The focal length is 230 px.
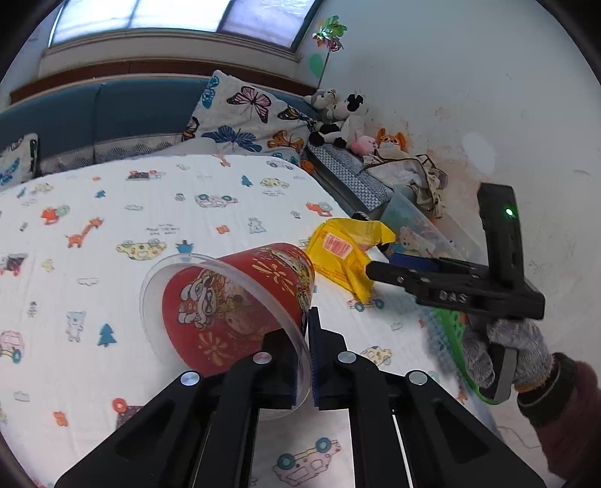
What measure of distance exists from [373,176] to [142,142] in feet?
3.38

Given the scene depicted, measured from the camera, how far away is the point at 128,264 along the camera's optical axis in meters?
0.16

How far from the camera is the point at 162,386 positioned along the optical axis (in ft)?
0.38

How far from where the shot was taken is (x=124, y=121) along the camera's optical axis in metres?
0.63

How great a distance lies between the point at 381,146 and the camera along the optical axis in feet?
3.22

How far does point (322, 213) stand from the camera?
33.8cm

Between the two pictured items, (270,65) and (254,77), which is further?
(270,65)

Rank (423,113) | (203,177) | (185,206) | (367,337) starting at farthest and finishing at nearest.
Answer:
(423,113) → (203,177) → (185,206) → (367,337)

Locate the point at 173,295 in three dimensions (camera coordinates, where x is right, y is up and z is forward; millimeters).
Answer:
(-73, -23, 119)

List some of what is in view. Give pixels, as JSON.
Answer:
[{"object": "grey knit glove", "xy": [529, 355]}, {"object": "clear plastic lid", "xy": [233, 312]}]

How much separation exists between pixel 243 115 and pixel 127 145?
1.738 ft

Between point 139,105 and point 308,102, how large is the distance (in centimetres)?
87.5

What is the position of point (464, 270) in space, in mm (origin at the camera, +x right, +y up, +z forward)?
(168, -15, 192)

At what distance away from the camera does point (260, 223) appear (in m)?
0.27

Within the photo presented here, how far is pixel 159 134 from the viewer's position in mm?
760

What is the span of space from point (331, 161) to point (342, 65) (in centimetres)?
76.4

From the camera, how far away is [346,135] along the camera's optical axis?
3.445 ft

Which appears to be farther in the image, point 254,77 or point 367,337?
point 254,77
